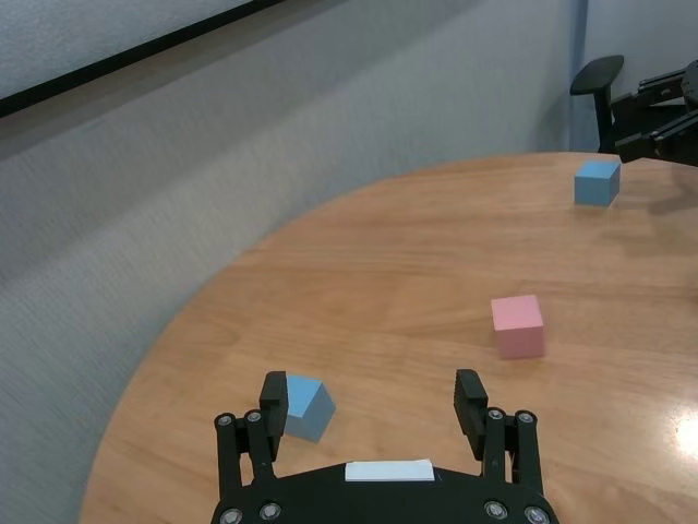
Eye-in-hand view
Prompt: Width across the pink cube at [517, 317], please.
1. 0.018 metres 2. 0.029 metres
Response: 2

